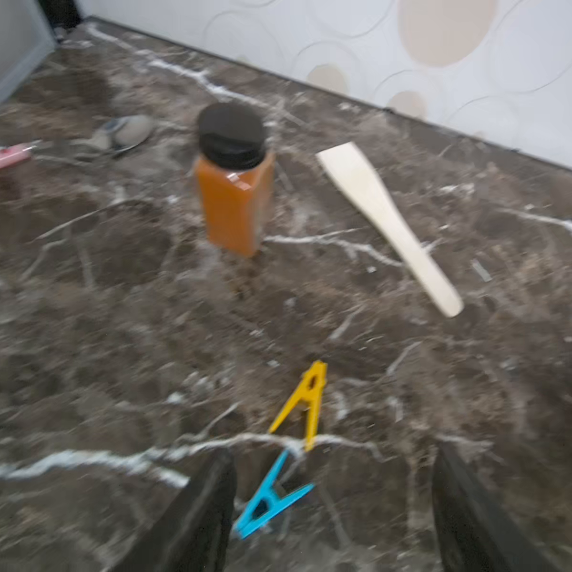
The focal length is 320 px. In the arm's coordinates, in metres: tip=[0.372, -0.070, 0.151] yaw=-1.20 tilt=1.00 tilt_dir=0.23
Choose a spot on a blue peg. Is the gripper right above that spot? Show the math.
Blue peg: at (270, 499)
Going straight down, the gripper lands at: (285, 473)
Error right in the picture ≈ -0.010 m
Error up in the picture ≈ -0.013 m
Picture right, in the arm's axes = (cos(yaw), sin(yaw)) = (cos(-1.20), sin(-1.20)) = (0.362, -0.932)
Picture up, in the arm's axes = (-sin(yaw), cos(yaw)) = (0.932, 0.362)
Move = error right × picture right + error up × picture up = -0.010 × (0.362, -0.932) + (-0.013) × (0.932, 0.362) = (-0.016, 0.005) m
Target = tip + move = (0.372, -0.070) + (-0.016, 0.005) = (0.356, -0.065) m
Length of the move = √((-0.016)² + 0.005²) = 0.017 m
Lined up (within 0.02 m)? 0.017 < 0.02, so yes
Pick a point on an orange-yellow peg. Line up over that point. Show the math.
Orange-yellow peg: at (315, 393)
Going straight down, the gripper lands at: (285, 473)
Error right in the picture ≈ 0.018 m
Error up in the picture ≈ 0.048 m
Picture right, in the arm's axes = (cos(yaw), sin(yaw)) = (cos(-1.20), sin(-1.20)) = (0.362, -0.932)
Picture up, in the arm's axes = (-sin(yaw), cos(yaw)) = (0.932, 0.362)
Move = error right × picture right + error up × picture up = 0.018 × (0.362, -0.932) + 0.048 × (0.932, 0.362) = (0.051, 0.001) m
Target = tip + move = (0.372, -0.070) + (0.051, 0.001) = (0.423, -0.069) m
Length of the move = √(0.051² + 0.001²) = 0.051 m
Already lined up (within 0.02 m)? 0.051 ≥ 0.02, so no
